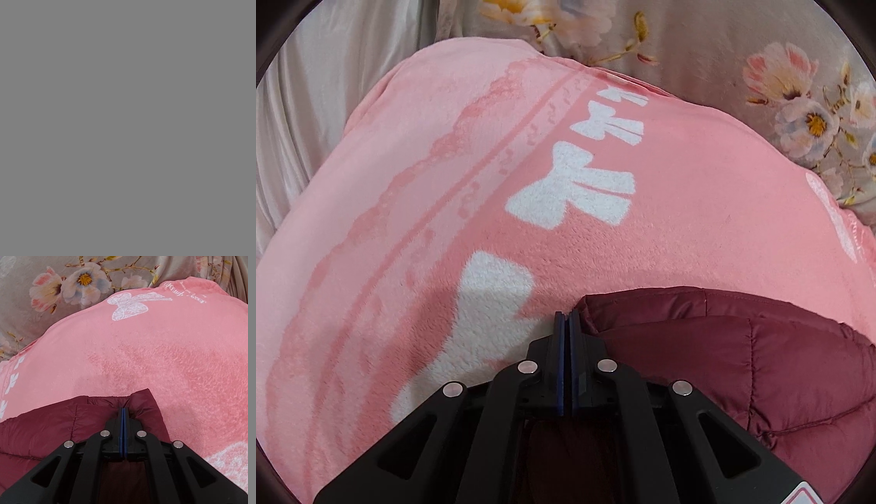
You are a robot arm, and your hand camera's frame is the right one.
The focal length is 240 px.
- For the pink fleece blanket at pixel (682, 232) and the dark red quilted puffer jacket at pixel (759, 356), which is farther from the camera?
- the pink fleece blanket
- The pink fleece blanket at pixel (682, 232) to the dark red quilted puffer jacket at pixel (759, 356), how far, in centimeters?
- approx. 11.7 centimeters
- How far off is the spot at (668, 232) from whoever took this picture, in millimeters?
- approx. 180 millimeters
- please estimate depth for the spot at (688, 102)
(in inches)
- approx. 14.8 inches
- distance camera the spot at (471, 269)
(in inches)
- approx. 5.4 inches
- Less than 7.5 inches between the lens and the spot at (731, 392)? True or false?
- true
